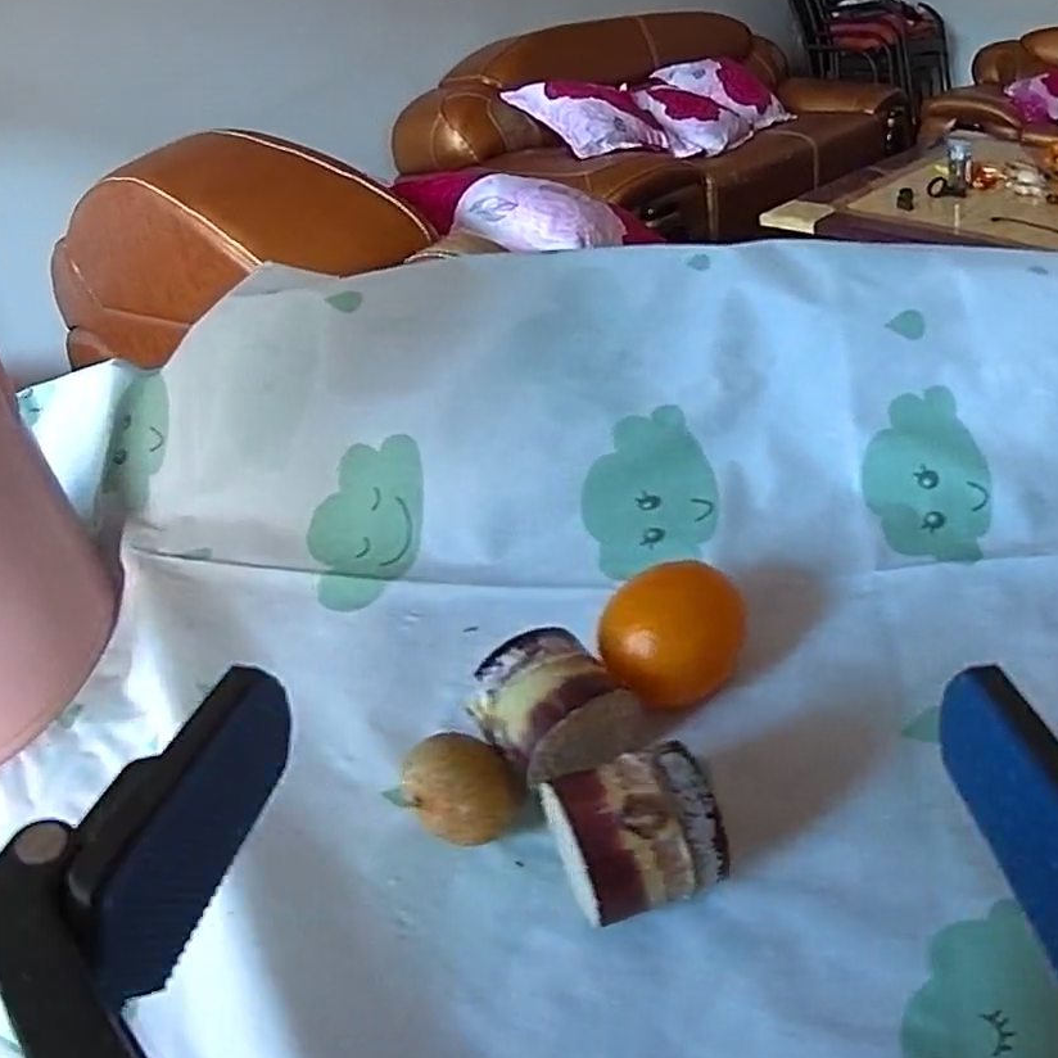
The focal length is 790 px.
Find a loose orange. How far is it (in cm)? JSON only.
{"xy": [672, 631], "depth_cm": 18.6}
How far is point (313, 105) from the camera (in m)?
2.161
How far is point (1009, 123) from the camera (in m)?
2.839
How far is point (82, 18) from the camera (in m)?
1.507
